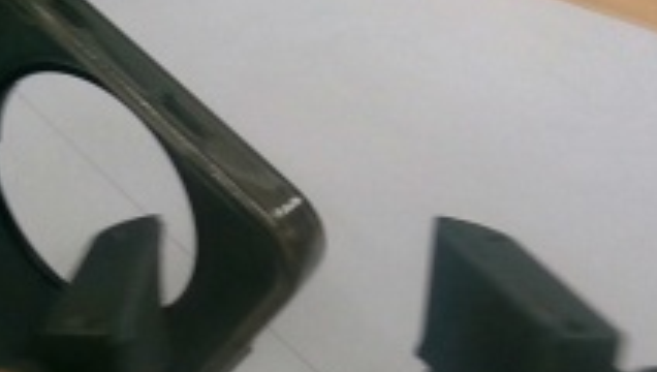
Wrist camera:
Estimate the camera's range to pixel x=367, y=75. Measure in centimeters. ~42.9 cm
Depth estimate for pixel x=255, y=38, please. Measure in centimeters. ~47.0 cm
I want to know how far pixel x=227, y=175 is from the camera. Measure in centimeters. ~11.1 cm
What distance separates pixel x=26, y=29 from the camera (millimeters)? ~116 mm
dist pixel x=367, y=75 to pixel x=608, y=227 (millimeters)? ~168 mm
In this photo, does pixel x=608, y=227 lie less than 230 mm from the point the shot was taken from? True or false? false
